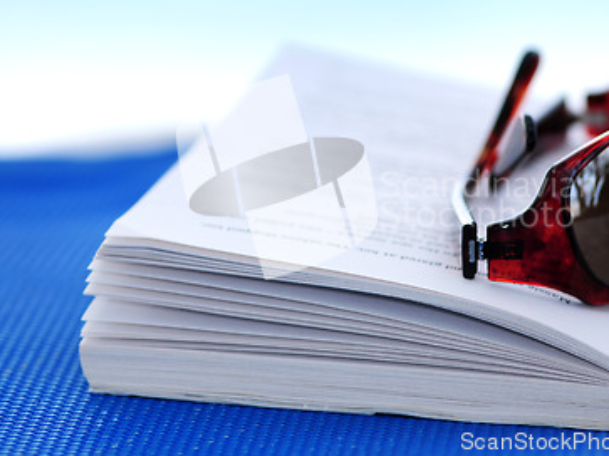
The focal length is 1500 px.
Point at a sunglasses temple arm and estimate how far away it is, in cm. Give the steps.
Pixel: (505, 113)
Edges: (475, 178), (534, 52)
Apparent size = √((534 - 475)² + (178 - 52)²) = 139 px
Real size ≈ 4.1 cm
Depth = focal length · real size / apparent size = 1500 · 4.1 / 139 = 44.2 cm
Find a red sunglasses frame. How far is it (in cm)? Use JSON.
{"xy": [559, 240], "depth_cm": 38.6}
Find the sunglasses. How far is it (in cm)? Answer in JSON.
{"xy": [601, 190], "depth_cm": 39.3}
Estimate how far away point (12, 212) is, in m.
0.505
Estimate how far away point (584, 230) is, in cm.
39.0
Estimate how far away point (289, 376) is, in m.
0.365
